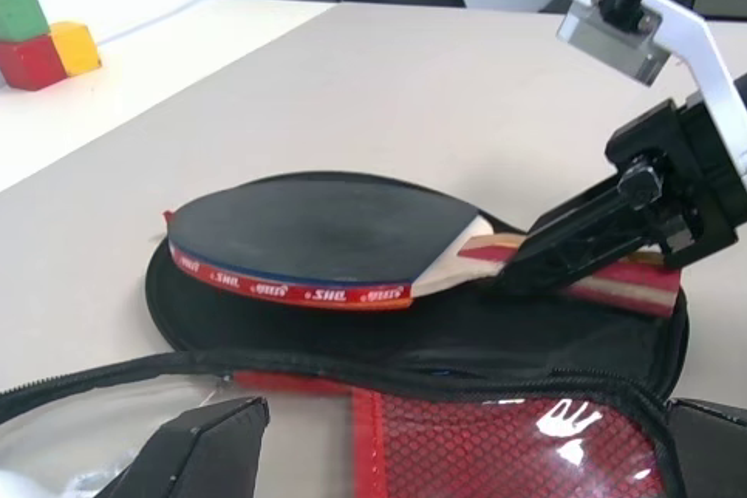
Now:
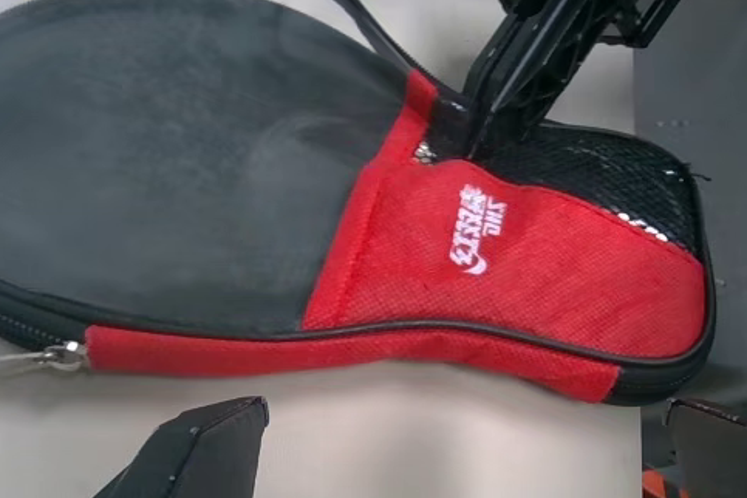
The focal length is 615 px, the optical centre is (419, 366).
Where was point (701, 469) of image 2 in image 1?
on the gripper
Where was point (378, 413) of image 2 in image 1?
out of view
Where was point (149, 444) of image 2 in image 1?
on the gripper
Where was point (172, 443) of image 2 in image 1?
on the gripper
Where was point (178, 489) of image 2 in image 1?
on the gripper
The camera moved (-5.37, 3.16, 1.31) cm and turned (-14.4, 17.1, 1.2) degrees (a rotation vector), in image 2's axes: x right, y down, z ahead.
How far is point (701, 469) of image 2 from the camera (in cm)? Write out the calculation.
In image 1: it moves with the camera, so can't triangulate
Depth by eye ≈ 9.4 cm
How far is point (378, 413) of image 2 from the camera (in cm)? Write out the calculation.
In image 1: out of view, so can't triangulate
Depth by eye ≈ 17.4 cm
